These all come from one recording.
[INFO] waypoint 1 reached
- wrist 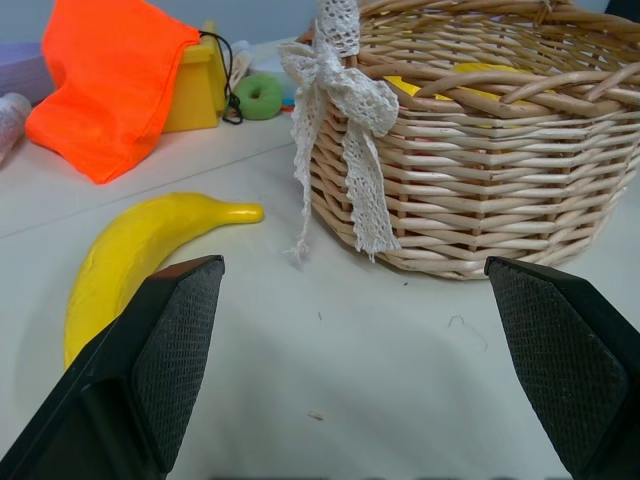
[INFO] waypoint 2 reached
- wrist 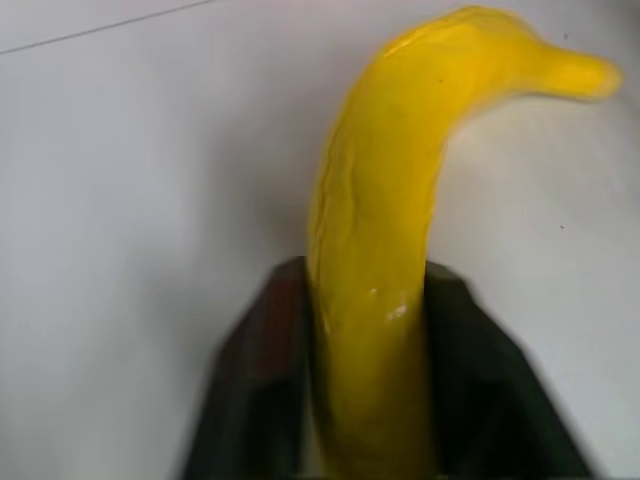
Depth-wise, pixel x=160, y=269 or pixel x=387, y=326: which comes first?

Pixel x=387, y=326.

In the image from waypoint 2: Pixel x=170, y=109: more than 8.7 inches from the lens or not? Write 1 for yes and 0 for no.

0

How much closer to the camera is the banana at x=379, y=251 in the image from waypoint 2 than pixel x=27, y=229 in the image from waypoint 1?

7.5 inches.

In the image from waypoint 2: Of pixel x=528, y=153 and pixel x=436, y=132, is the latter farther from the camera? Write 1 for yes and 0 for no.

0

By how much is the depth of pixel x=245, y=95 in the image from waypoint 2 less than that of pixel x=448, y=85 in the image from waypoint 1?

1.1 inches.

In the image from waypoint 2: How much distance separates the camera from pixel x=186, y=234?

4.3 inches.

